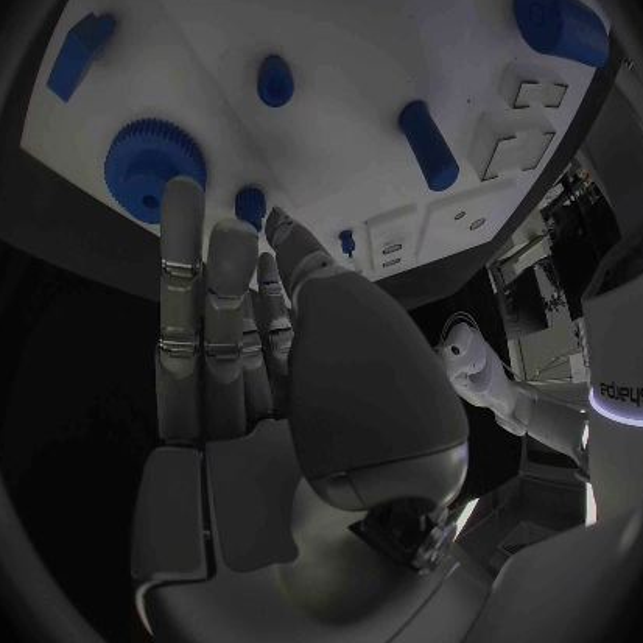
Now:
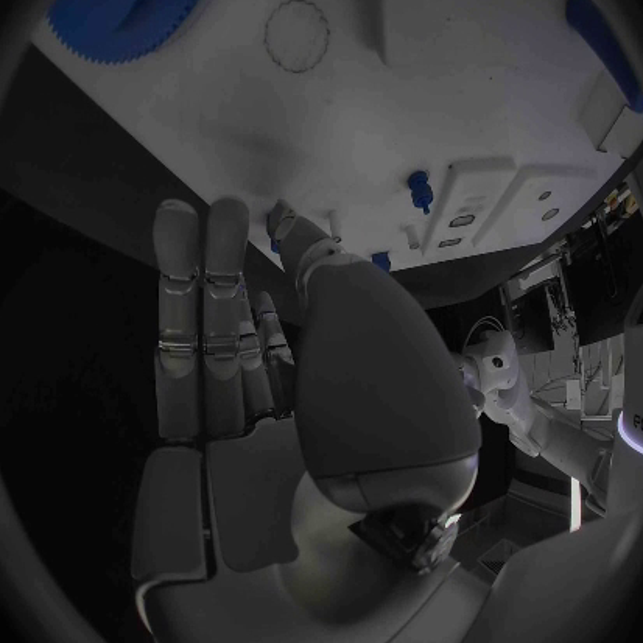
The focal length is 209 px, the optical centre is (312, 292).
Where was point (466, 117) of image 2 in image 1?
[361, 198]
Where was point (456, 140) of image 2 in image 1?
[362, 210]
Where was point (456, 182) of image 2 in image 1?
[371, 232]
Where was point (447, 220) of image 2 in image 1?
[379, 251]
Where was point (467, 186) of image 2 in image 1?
[381, 231]
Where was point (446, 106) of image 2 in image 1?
[344, 199]
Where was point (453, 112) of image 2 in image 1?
[351, 200]
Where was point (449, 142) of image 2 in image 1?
[357, 212]
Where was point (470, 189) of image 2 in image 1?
[385, 231]
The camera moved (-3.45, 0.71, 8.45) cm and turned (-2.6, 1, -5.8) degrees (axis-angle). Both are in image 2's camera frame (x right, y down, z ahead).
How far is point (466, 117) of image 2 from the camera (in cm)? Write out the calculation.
Match in image 1: (361, 198)
Lens distortion: too large to triangulate
Estimated depth ≈ 7.5 cm
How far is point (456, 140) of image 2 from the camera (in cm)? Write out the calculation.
Match in image 1: (362, 210)
Lens distortion: too large to triangulate
Estimated depth ≈ 8.9 cm
